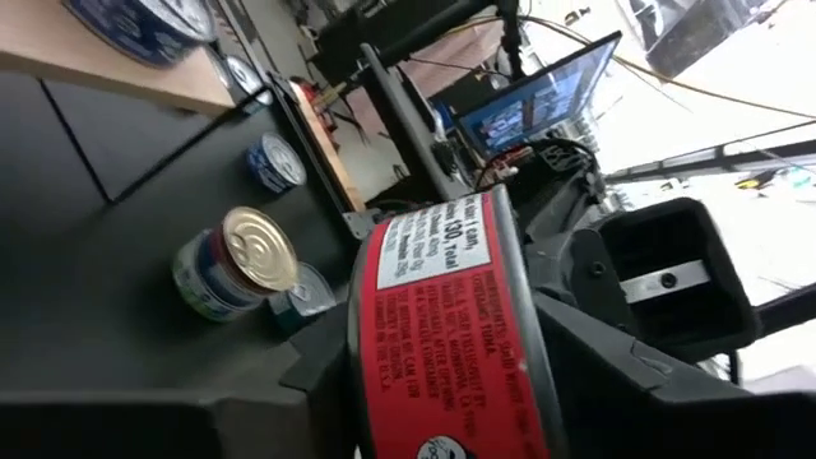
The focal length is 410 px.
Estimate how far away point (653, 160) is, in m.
3.742
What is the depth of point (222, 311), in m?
0.372
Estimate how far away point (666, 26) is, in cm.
342.9
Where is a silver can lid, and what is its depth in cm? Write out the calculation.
Pixel: (259, 246)
Opposite edges: (232, 210), (288, 288)
Size in pixels = √((288 − 232)² + (288 − 210)²) = 96 px
True size ≈ 8.6 cm
Depth = focal length × true size ÷ size in pixels = 410 × 8.6 ÷ 96 = 36.7 cm
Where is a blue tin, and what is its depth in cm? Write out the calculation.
Pixel: (276, 166)
Opposite edges: (256, 143), (295, 187)
Size in pixels = √((295 − 256)² + (187 − 143)²) = 59 px
True size ≈ 7.8 cm
Depth = focal length × true size ÷ size in pixels = 410 × 7.8 ÷ 59 = 54.2 cm
